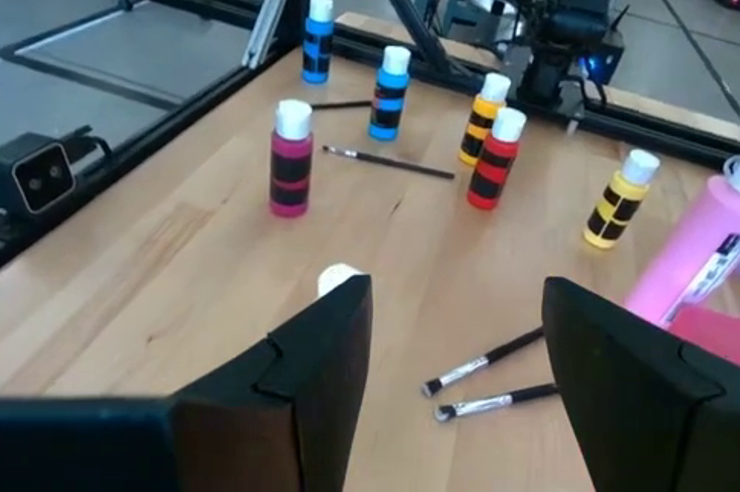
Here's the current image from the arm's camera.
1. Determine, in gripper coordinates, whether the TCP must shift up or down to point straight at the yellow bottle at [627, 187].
Down.
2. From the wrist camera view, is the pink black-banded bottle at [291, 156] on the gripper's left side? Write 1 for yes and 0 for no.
1
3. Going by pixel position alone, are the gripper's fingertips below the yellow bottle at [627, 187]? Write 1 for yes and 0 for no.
1.
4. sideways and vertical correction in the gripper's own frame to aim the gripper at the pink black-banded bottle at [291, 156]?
11.1 cm left, 4.1 cm down.
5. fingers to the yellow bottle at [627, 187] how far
38.2 cm.
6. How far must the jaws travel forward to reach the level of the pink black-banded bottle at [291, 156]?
29.0 cm.
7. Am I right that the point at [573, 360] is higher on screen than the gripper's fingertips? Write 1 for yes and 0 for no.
0.
